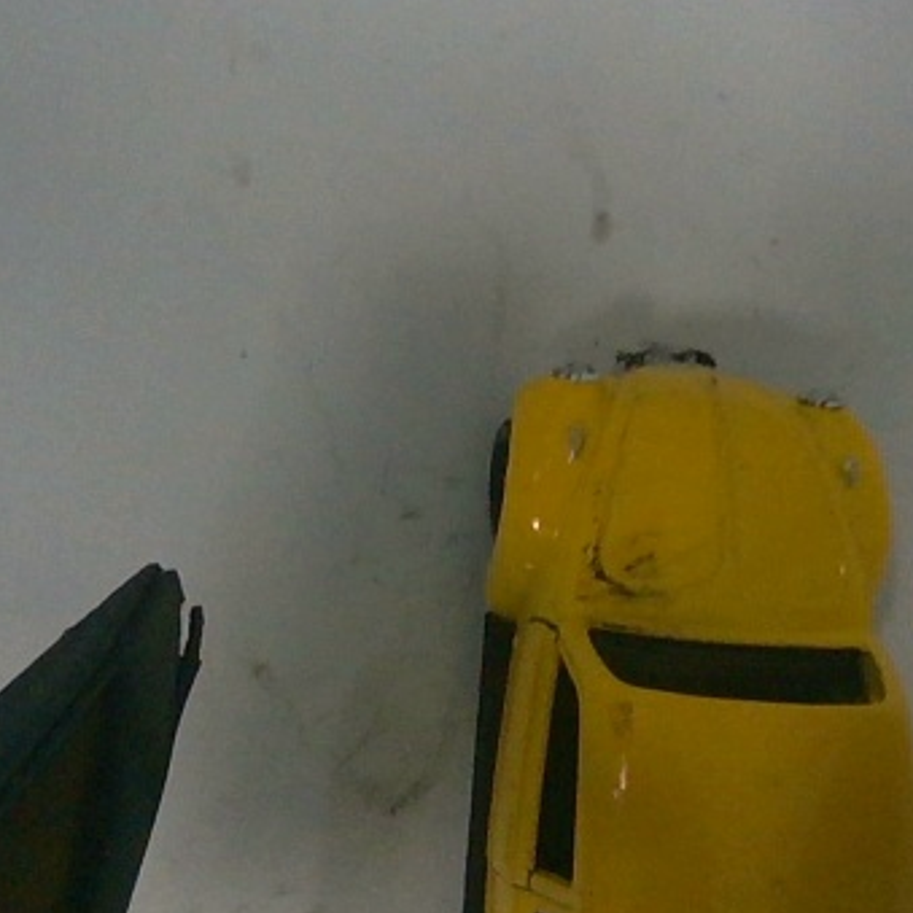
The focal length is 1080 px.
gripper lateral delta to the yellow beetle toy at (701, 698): 0.01 metres to the right
